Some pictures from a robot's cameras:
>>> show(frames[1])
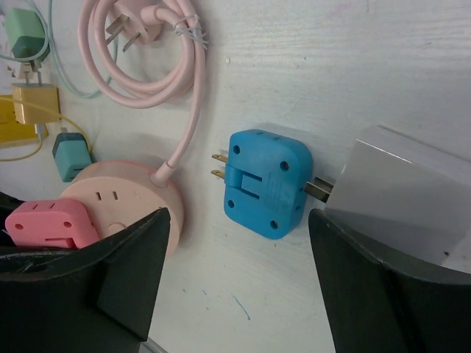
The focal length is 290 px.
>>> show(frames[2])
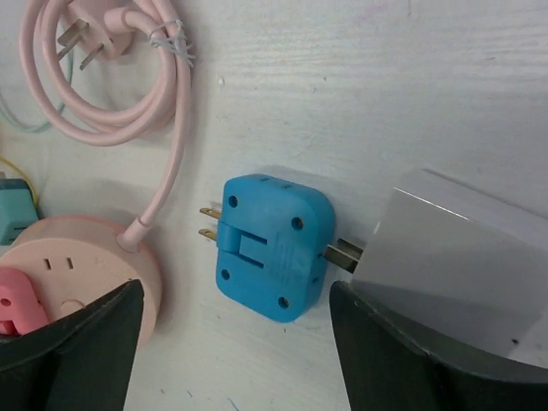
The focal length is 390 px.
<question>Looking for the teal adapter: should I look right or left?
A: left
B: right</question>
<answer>A</answer>
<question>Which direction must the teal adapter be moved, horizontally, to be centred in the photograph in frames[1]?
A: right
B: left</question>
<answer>A</answer>
